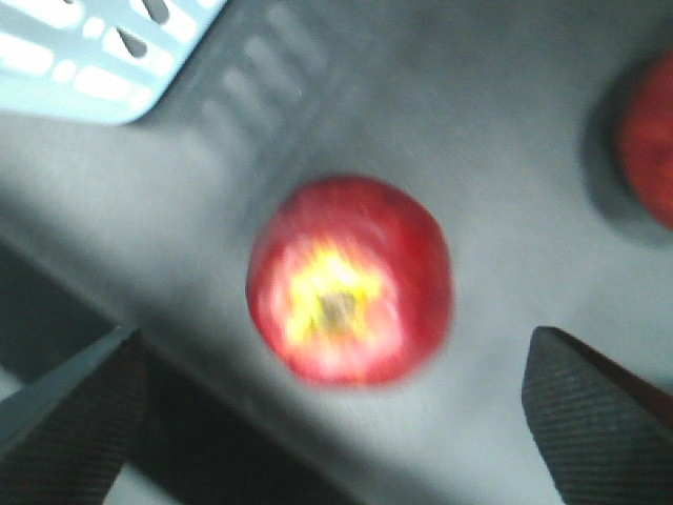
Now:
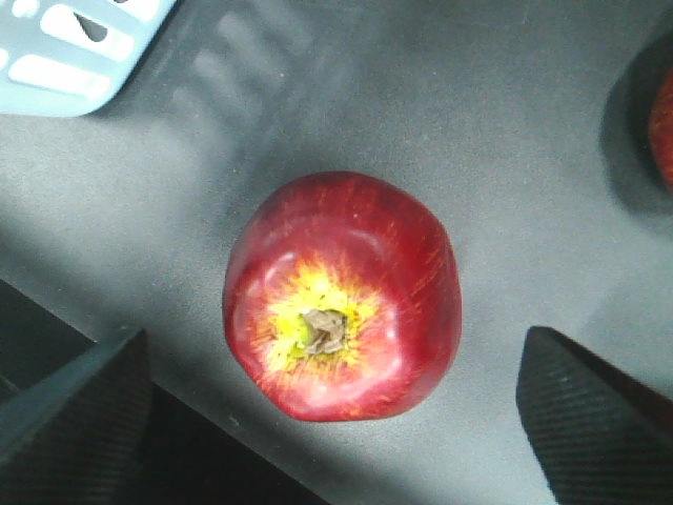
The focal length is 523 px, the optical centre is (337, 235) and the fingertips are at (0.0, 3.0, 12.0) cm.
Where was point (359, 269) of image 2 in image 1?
[367, 256]
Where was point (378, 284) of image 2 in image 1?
[384, 269]
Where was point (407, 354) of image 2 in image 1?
[407, 329]
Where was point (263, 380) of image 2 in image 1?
[283, 348]
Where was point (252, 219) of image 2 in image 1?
[274, 214]
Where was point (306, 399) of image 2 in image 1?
[319, 365]
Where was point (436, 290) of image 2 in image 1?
[434, 278]
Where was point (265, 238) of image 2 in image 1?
[287, 228]
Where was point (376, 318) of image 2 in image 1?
[381, 297]
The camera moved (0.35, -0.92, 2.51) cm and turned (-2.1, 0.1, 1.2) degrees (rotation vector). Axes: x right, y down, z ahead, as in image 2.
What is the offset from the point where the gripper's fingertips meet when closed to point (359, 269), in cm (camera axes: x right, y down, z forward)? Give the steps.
Same point in image 1: (367, 256)
Lens distortion: small
Corrected for the turn = (367, 256) rotated by (2.1, -0.1, -1.2) degrees = (366, 236)
Parallax in y = 236 - 269 = -33 px
Pixels from centre = 236 - 235 = 1 px
Depth = (focal length × move down - pixels from centre × move ahead) / parallax = (523 × (-0.92) - 1 × 2.51) / (-33) = (-481.16 - 2.51) / (-33) = -483.67 / (-33) = 14.7 cm
Right of the camera = (x - centre x) × depth / focal length = (359 - 337) × 14.7 / 523 = 0.6 cm
Down from the camera = (y - centre y) × depth / focal length = (269 - 235) × 14.7 / 523 = 1.0 cm
Offset = (right, down, depth) - fingertips = (0.6, 1.0, 14.7) - (0.0, 3.0, 12.0) = (0.6, -2.0, 2.7) cm
Between the fingers? no
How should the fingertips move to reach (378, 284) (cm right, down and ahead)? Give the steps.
Same point in image 1: (384, 269)
Lens distortion: small
Corrected for the turn = (384, 269) rotated by (2.1, -0.1, -1.2) degrees = (384, 249)
Parallax in y = 249 - 284 = -35 px
Pixels from centre = 249 - 235 = 14 px
Depth = (focal length × move down - pixels from centre × move ahead) / parallax = (523 × (-0.92) - 14 × 2.51) / (-35) = (-481.16 - 35.14) / (-35) = -516.3 / (-35) = 14.8 cm
Right of the camera = (x - centre x) × depth / focal length = (378 - 337) × 14.8 / 523 = 1.2 cm
Down from the camera = (y - centre y) × depth / focal length = (284 - 235) × 14.8 / 523 = 1.4 cm
Offset = (right, down, depth) - fingertips = (1.2, 1.4, 14.8) - (0.0, 3.0, 12.0) = (1.2, -1.6, 2.8) cm
Between the fingers? no
